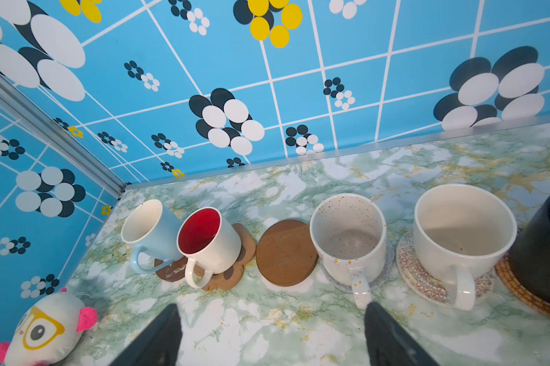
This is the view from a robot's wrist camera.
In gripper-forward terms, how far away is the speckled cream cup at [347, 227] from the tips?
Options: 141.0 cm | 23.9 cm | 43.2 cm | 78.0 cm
23.9 cm
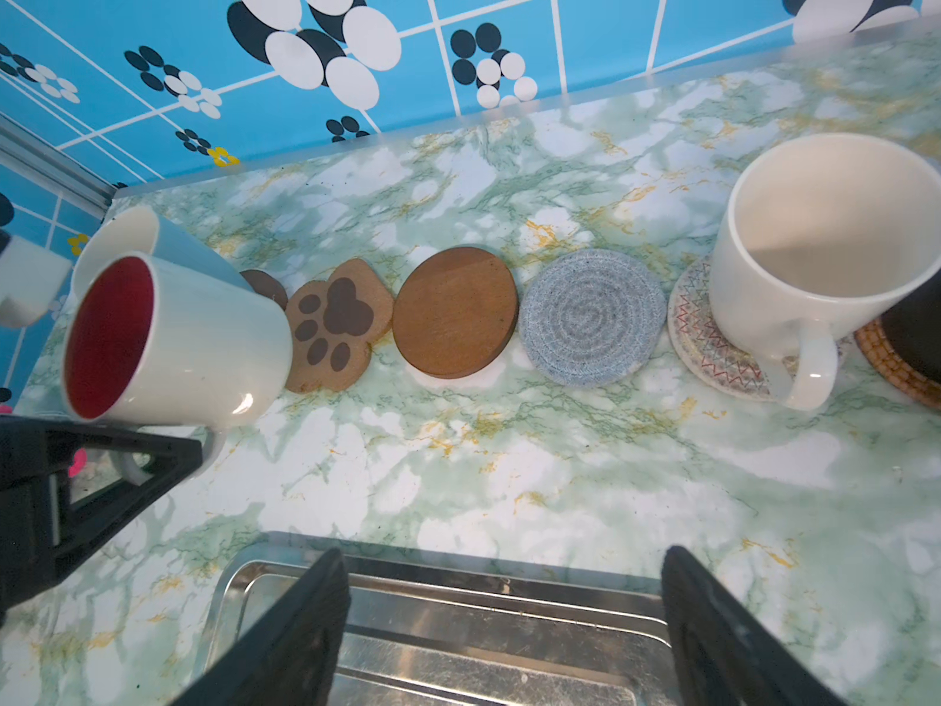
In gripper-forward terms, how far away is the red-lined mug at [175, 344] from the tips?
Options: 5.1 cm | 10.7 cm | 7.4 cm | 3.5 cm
10.7 cm
